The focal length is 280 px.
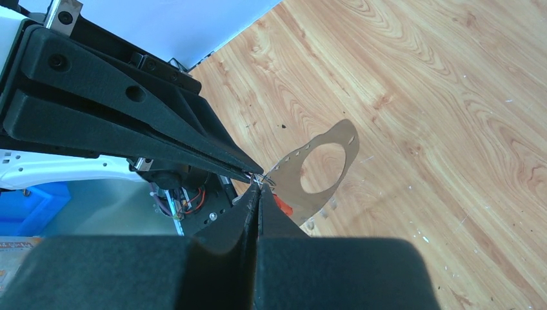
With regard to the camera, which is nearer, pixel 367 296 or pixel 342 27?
pixel 367 296

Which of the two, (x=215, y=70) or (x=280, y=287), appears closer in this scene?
(x=280, y=287)

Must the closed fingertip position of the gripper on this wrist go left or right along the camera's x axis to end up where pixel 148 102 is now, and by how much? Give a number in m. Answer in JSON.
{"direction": "left", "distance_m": 0.058}

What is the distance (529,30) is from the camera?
38.9 centimetres

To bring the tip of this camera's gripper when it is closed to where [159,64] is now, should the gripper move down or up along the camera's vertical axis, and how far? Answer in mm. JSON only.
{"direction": "up", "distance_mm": 74}

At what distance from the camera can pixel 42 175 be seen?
0.364m

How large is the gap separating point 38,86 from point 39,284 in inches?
5.20

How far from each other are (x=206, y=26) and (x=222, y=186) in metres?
0.379

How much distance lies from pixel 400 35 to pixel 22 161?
0.589 metres

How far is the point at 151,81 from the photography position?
6.47 inches

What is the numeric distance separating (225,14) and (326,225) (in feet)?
1.658

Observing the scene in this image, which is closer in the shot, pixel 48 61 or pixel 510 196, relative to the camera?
pixel 48 61

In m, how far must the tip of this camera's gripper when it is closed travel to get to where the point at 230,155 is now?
0.027

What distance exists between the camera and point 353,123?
444mm

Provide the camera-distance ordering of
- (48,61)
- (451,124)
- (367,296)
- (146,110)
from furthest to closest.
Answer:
(451,124) → (146,110) → (48,61) → (367,296)

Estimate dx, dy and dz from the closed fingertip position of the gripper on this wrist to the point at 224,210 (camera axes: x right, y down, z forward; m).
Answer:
(-0.075, 0.079, 0.330)

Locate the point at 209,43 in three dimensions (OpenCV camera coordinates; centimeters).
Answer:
(-14.7, -26.5, 66.8)

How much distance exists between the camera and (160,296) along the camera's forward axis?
0.096 feet

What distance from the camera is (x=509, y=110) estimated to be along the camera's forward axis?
368 millimetres

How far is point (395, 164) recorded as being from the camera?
1.318ft

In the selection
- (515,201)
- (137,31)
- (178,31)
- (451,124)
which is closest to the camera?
(515,201)

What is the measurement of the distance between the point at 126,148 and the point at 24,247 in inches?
24.04

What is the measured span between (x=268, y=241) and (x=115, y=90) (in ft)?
0.438

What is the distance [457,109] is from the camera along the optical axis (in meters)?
0.392

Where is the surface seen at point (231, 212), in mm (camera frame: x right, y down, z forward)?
(-14, 22, 101)

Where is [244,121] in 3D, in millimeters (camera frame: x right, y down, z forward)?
(-49, -60, 525)

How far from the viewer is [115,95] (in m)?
0.136
